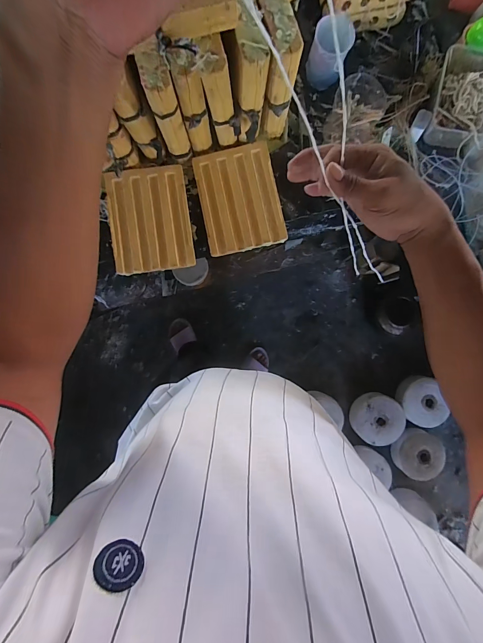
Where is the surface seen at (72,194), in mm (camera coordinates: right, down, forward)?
(-118, -88, 217)

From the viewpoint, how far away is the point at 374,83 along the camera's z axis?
68.5cm

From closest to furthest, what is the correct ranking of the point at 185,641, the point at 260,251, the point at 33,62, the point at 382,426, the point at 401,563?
the point at 185,641 < the point at 33,62 < the point at 401,563 < the point at 260,251 < the point at 382,426

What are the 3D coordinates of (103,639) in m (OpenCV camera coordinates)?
(-0.063, 0.145, 0.141)

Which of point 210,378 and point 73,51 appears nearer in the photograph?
point 73,51

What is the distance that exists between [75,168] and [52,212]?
3.3 centimetres

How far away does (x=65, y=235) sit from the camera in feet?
0.744

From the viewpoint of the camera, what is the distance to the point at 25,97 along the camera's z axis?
0.178 meters

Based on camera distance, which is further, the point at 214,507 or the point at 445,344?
the point at 445,344

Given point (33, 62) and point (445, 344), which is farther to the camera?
point (445, 344)

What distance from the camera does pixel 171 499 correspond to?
212mm

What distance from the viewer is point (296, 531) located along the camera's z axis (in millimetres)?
203

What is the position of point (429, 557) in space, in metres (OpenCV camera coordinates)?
(0.125, 0.158, 0.208)

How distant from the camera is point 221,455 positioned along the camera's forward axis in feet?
0.852

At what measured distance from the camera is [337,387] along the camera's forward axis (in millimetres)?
1436

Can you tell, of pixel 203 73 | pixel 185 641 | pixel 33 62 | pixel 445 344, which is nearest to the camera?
pixel 185 641

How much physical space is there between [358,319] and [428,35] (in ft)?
3.308

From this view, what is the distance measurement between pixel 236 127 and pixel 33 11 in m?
0.504

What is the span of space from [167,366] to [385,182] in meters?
1.265

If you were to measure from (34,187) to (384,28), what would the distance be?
87.0 cm

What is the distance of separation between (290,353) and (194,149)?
1.013 metres

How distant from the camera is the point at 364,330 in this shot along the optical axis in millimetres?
1463

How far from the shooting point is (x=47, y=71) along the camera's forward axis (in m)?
0.173
